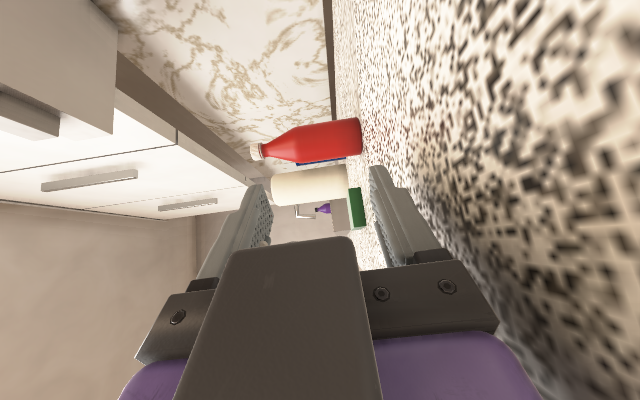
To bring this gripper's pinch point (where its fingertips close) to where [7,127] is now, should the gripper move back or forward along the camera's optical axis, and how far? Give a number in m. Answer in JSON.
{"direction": "forward", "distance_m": 0.216}

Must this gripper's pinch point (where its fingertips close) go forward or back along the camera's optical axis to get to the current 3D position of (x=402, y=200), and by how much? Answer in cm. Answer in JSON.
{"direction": "back", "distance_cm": 4.6}

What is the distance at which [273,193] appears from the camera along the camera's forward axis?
0.839 meters

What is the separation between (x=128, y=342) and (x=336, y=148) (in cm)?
244.6

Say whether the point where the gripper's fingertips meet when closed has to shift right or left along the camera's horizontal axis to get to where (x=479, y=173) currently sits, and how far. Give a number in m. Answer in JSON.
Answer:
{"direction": "right", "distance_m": 0.060}

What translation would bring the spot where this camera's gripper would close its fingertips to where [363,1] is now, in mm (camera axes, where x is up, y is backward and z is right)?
(191, -72, 44)

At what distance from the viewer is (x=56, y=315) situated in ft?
4.629

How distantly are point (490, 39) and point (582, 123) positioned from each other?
4.0cm

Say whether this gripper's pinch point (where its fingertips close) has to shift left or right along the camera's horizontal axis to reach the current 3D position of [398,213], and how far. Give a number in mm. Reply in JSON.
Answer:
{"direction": "right", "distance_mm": 37}

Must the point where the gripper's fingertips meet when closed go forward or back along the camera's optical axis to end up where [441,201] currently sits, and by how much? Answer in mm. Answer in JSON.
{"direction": "back", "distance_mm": 38}

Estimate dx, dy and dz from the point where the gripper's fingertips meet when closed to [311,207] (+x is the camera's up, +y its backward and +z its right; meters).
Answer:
(-0.095, -2.650, -0.101)

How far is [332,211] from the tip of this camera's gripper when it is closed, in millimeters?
989

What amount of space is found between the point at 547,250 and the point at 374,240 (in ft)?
1.066

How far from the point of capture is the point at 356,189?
0.470 meters

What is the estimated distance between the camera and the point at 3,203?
125.1 centimetres

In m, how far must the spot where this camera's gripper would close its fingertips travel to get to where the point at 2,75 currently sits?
0.527

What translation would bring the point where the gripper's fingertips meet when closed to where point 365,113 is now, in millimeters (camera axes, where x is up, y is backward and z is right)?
(108, -146, 61)

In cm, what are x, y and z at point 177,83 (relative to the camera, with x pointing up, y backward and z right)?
(37.7, -75.4, -46.1)

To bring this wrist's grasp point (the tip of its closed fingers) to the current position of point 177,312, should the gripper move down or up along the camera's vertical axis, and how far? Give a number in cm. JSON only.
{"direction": "down", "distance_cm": 4.0}

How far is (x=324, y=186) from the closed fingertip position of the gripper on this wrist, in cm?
66.7
